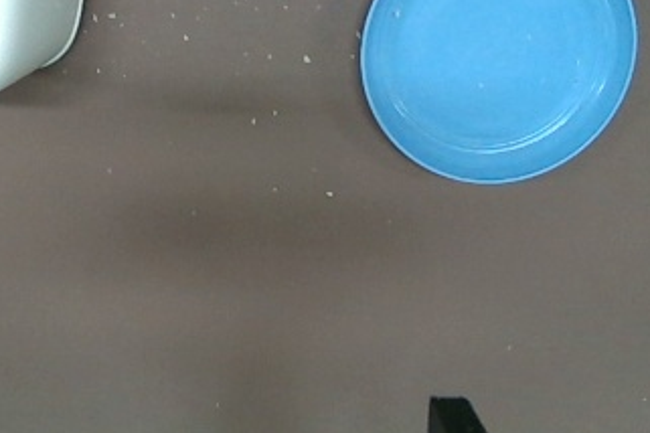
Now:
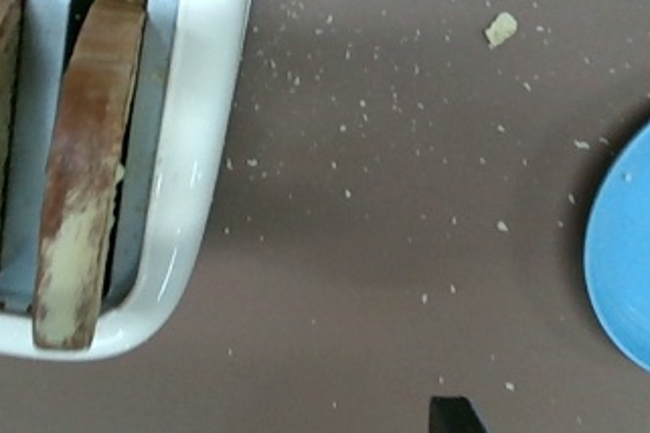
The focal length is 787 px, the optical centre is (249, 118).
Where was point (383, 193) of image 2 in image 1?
[213, 36]
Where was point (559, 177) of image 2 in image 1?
[346, 17]
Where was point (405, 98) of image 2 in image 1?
out of view
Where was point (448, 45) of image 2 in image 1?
out of view
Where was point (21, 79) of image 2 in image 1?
out of view
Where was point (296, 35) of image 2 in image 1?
out of view
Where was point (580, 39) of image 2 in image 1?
out of view
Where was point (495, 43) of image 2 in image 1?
out of view
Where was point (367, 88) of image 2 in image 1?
out of view
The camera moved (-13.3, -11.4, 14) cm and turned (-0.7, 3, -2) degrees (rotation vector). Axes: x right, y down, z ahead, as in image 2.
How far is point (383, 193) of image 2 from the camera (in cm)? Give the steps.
Same point in image 1: (213, 36)
Lens distortion: small
Without the rotation = (213, 36) rotated by (0.7, -3, 2) degrees = (175, 24)
Shift in x = 175 − 383 = -208 px
Pixels from centre = 175 − 249 = -74 px
Depth = (focal length × move right − pixels from centre × move ahead) / shift = (787 × (-13.3) − (-74) × 14) / (-208) = (-10467.1 − (-1036)) / (-208) = -9431.1 / (-208) = 45.3 cm
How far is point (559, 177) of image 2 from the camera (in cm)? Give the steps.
Same point in image 1: (346, 17)
Lens distortion: small
Without the rotation = (346, 17) rotated by (0.7, -3, 2) degrees = (308, 10)
Shift in x = 308 − 559 = -251 px
Pixels from centre = 308 − 249 = 59 px
Depth = (focal length × move right − pixels from centre × move ahead) / shift = (787 × (-13.3) − 59 × 14) / (-251) = (-10467.1 − 826) / (-251) = -11293.1 / (-251) = 45.0 cm
